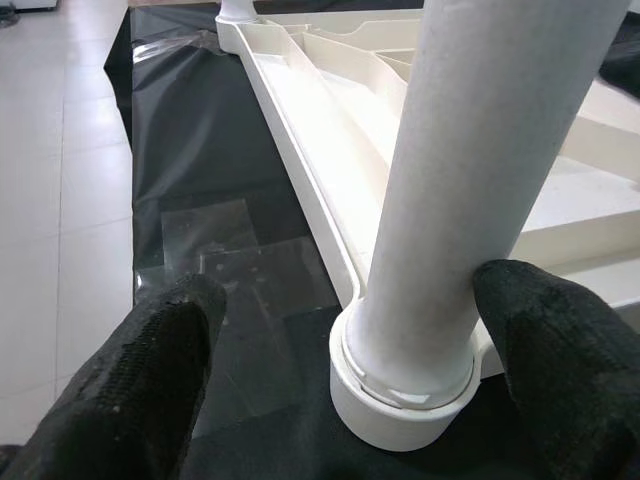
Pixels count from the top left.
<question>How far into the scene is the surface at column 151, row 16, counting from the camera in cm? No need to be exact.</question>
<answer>53</answer>
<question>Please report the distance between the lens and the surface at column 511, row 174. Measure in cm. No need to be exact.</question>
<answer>8</answer>
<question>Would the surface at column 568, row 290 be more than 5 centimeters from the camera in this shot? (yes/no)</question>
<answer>Yes.</answer>
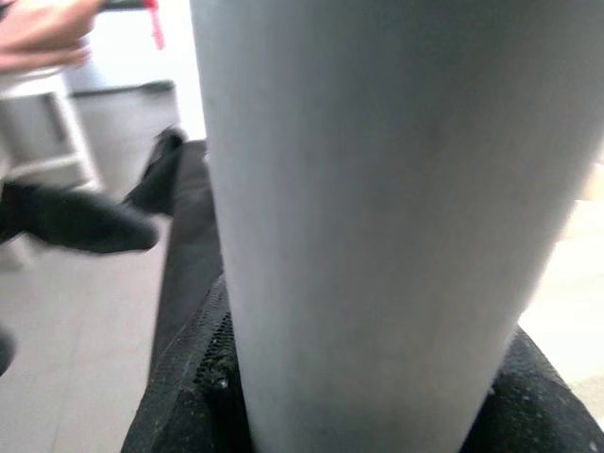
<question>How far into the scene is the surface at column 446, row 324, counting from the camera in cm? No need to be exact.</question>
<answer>5</answer>
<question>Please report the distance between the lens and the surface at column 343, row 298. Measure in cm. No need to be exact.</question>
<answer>5</answer>
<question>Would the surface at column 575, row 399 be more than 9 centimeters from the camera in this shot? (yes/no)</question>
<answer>No.</answer>
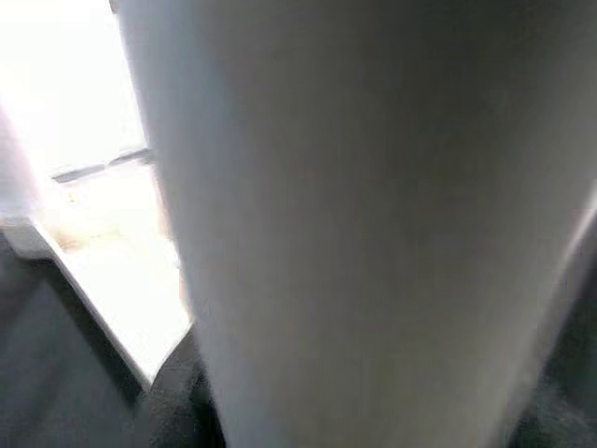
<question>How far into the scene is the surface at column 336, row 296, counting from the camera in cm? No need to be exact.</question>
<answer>5</answer>
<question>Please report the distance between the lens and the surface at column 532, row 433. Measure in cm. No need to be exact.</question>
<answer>6</answer>
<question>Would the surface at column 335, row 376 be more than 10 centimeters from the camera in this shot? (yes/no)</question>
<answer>No.</answer>
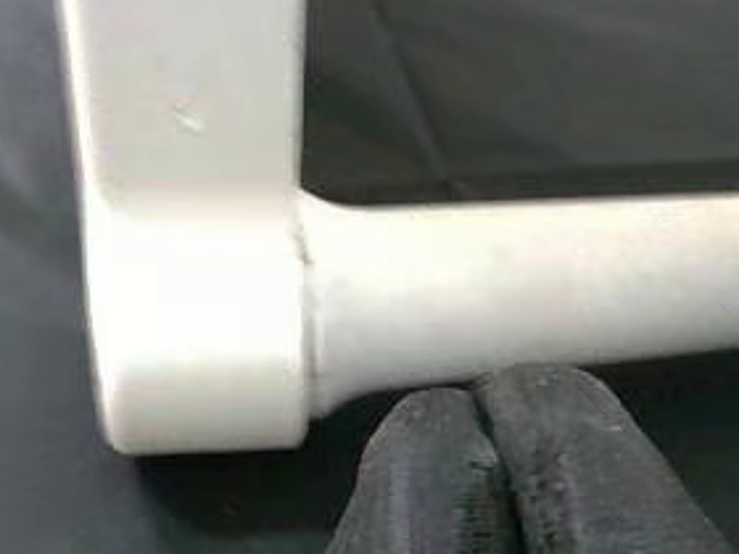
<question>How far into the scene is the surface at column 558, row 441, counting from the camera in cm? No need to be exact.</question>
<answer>8</answer>
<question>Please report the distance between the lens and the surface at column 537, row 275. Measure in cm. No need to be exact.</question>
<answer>23</answer>
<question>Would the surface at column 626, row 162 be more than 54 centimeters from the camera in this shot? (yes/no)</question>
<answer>No.</answer>
